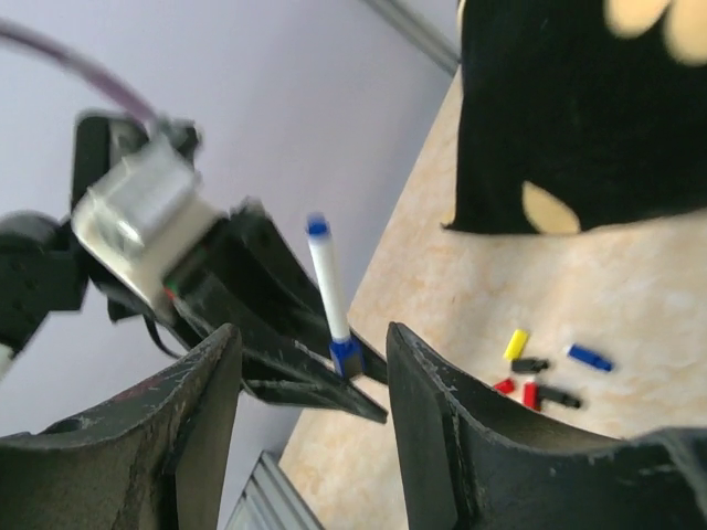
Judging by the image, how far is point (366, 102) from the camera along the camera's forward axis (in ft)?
2.541

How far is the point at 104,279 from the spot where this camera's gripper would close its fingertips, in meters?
0.201

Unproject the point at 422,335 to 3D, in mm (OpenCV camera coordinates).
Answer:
(83, 85, 584)

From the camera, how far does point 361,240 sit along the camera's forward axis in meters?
0.802

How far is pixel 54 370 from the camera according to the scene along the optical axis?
0.604m

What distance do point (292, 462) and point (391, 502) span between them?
0.733 ft

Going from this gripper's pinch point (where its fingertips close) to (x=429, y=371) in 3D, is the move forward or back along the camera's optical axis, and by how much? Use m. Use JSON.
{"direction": "back", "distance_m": 0.045}

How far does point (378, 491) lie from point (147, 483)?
1.693 ft

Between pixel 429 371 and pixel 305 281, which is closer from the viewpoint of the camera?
pixel 429 371

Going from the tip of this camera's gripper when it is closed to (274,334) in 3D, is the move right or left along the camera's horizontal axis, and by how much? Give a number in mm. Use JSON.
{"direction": "left", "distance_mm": 27}

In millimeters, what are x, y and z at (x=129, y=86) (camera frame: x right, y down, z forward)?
(-293, -233, 607)

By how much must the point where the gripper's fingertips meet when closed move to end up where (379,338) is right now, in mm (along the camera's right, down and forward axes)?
(46, 78, 503)

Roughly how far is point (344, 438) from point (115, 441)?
23.41 inches

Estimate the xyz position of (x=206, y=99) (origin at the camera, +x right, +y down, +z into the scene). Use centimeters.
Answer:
(-20.6, -23.1, 65.6)

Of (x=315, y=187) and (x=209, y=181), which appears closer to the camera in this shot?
(x=209, y=181)

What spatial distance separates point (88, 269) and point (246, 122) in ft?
1.483

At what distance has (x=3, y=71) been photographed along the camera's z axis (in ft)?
1.770

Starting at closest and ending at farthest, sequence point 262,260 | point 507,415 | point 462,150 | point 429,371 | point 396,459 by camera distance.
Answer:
point 507,415
point 429,371
point 262,260
point 462,150
point 396,459

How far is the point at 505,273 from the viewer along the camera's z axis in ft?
1.717

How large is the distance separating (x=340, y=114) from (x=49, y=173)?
1.385 ft

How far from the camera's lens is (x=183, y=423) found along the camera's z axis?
8.3 cm

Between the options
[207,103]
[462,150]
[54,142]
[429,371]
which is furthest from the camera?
[207,103]

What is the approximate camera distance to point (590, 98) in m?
0.349

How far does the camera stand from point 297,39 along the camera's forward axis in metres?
0.707

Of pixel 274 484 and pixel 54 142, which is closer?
pixel 54 142

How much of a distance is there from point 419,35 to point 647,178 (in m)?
0.527

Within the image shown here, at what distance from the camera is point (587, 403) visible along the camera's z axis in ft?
1.292
